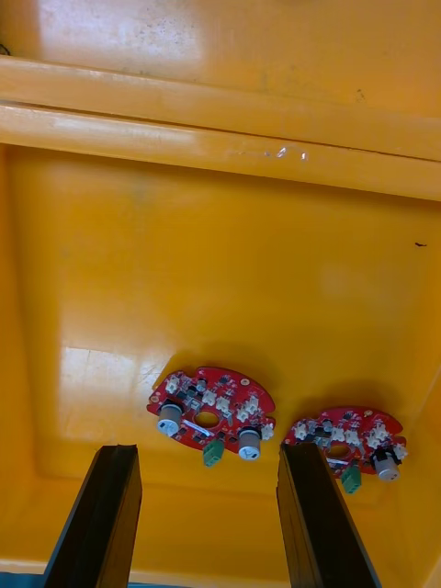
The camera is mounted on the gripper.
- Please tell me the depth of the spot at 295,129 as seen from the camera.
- 14.1 centimeters.
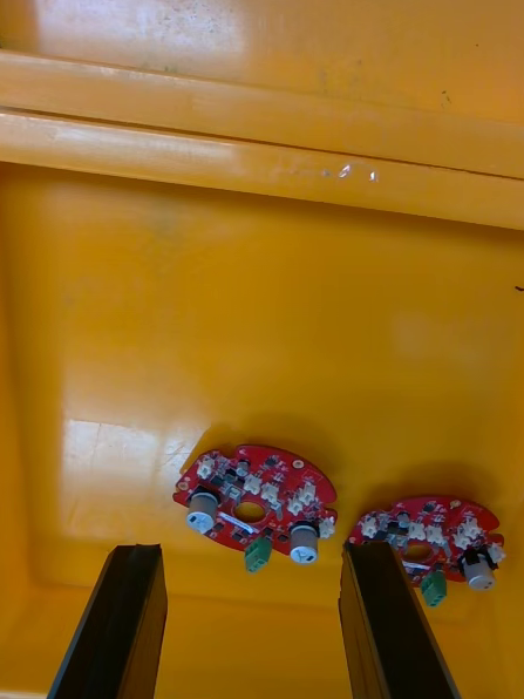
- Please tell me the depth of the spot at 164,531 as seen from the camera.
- 29.2 centimeters.
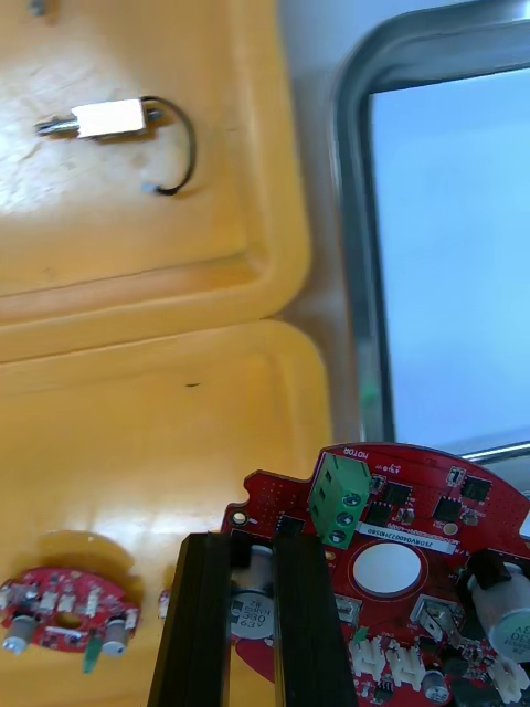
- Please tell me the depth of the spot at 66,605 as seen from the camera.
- 27.6 centimeters.
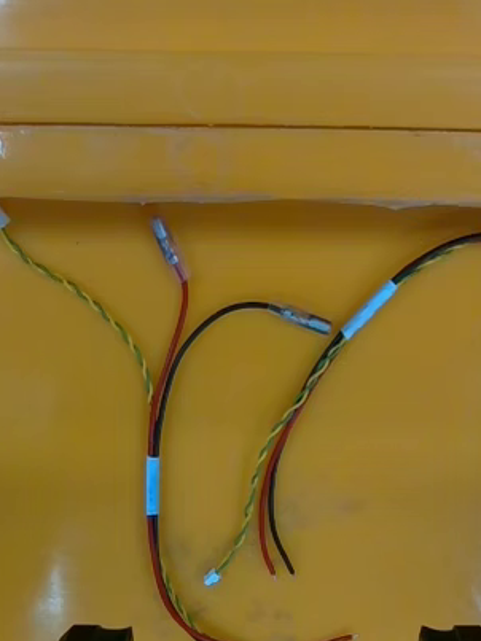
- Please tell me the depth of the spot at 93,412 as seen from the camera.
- 22.3 centimeters.
